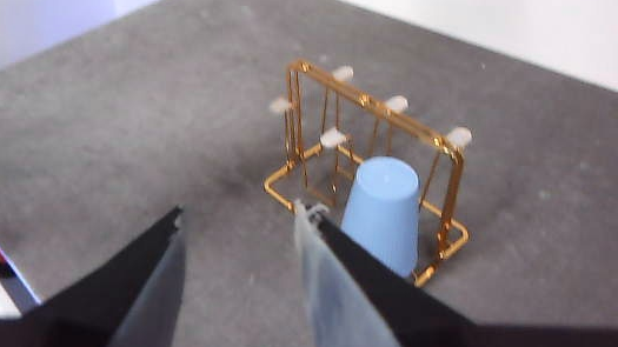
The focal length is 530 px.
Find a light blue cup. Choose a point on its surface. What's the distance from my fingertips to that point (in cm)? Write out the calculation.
Where the fingertips would meet: at (254, 244), depth ≈ 12.3 cm
Light blue cup: at (380, 218), depth ≈ 48.0 cm
Forward = object depth - fingertip depth = 48.0 - 12.3 = 35.7 cm
Right of the fingertips ≈ 11.7 cm
Down from the fingertips ≈ 6.2 cm
Total distance = √(forward² + right² + down²) = √(35.7² + 11.7² + 6.2²) = 38.1 cm
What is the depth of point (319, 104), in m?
0.81
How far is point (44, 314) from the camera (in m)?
0.08
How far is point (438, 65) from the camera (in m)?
0.87
